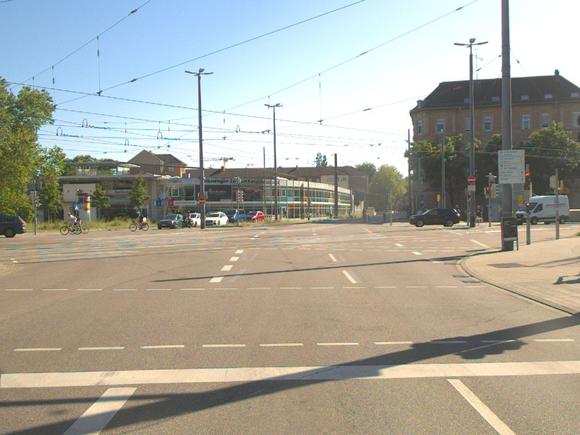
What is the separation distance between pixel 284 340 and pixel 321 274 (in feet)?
27.3

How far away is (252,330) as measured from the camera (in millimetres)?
8356

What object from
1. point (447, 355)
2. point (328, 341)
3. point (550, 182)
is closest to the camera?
point (447, 355)

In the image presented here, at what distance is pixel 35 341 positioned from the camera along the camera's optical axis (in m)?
7.51

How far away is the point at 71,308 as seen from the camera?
408 inches

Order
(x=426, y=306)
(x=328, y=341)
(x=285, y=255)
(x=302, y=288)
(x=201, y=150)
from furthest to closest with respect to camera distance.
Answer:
(x=201, y=150)
(x=285, y=255)
(x=302, y=288)
(x=426, y=306)
(x=328, y=341)

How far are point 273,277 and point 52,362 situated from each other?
365 inches

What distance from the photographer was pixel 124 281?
48.0ft

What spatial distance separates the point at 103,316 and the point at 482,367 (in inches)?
223

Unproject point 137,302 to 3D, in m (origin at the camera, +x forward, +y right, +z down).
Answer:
(11.06, -2.71, 1.44)

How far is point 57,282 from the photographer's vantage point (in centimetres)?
1421

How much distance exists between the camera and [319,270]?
17.3 m

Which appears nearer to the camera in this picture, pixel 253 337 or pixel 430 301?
pixel 253 337

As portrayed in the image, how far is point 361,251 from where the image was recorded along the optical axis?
79.3 ft

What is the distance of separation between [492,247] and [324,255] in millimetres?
7965

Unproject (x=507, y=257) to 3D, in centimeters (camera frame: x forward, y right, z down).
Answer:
(2060, 718, 126)

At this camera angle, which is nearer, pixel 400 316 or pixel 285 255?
pixel 400 316

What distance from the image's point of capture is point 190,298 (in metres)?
11.6

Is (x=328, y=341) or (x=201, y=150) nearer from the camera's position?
(x=328, y=341)

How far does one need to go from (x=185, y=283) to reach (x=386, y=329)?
21.9 ft

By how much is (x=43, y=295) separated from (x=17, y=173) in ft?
223

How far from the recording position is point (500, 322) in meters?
9.16

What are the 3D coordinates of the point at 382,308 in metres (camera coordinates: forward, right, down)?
(10.39, 1.54, 1.44)
